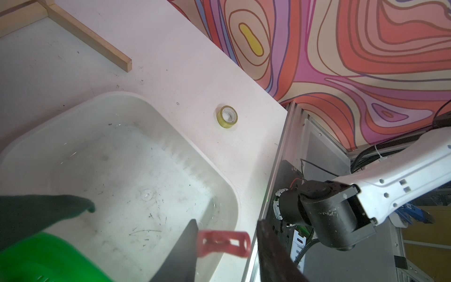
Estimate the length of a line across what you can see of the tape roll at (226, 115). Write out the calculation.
Physical size ≈ 4.8 cm
Edges: (219, 124), (234, 109)
Size in pixels = √((234 − 219)² + (124 − 109)²) = 21 px
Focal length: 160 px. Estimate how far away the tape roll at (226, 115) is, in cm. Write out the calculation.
Distance = focal length × physical size ÷ size in pixels = 160 × 4.8 ÷ 21 = 36.6 cm
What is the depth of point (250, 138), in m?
0.369
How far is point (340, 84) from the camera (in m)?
0.412
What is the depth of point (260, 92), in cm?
43.8
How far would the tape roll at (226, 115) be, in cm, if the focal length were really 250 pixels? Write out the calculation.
Distance = focal length × physical size ÷ size in pixels = 250 × 4.8 ÷ 21 = 57.1 cm
